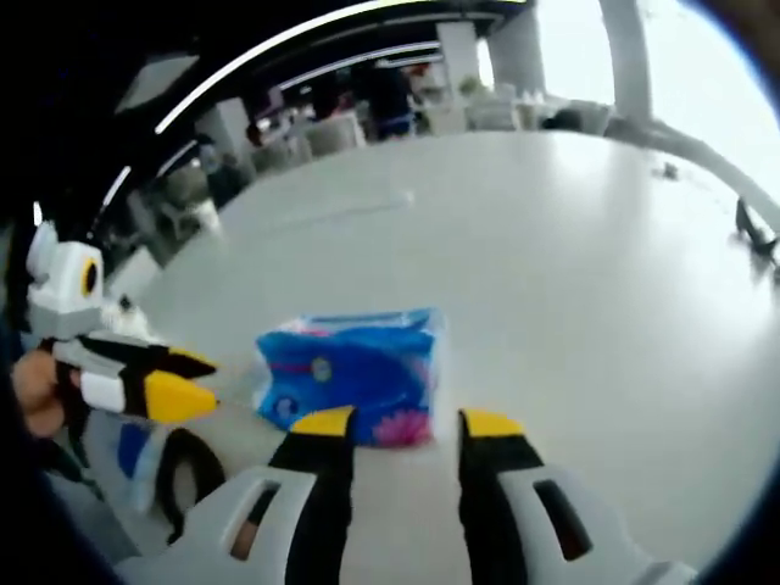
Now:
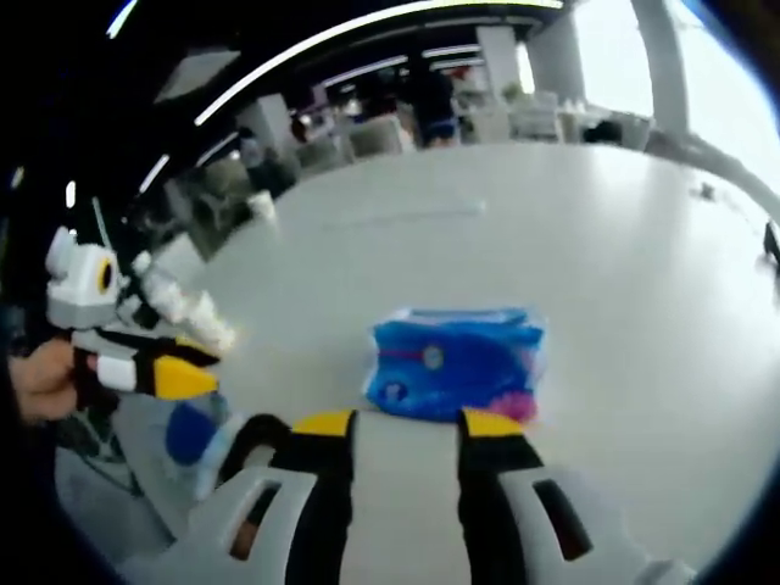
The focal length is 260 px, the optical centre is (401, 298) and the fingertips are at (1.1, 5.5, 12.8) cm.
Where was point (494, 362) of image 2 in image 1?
[386, 373]
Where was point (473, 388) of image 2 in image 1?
[365, 402]
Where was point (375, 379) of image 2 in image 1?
[270, 393]
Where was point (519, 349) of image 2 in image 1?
[412, 358]
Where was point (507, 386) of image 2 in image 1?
[402, 402]
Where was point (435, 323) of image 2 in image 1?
[334, 331]
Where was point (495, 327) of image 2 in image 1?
[394, 333]
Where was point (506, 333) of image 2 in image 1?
[394, 341]
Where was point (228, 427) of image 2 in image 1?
[153, 443]
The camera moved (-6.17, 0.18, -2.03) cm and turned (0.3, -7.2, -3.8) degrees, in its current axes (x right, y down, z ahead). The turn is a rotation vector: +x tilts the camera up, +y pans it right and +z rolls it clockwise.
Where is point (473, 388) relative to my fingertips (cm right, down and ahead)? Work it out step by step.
Same point in image 1: (365, 402)
Lens distortion: too large to triangulate
Depth: about 17.6 cm
Right of the camera: about 5.2 cm
Down from the camera: about 6.5 cm
Offset = (right, down, depth) - fingertips = (5.2, 6.5, 17.6) - (1.1, 5.5, 12.8) = (4.1, 1.0, 4.8) cm
Between the fingers? no
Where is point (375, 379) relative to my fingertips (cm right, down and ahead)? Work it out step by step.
Same point in image 1: (270, 393)
Lens distortion: too large to triangulate
Depth: about 20.0 cm
Right of the camera: about -2.1 cm
Down from the camera: about 6.5 cm
Offset = (right, down, depth) - fingertips = (-2.1, 6.5, 20.0) - (1.1, 5.5, 12.8) = (-3.2, 1.0, 7.2) cm
Between the fingers? no
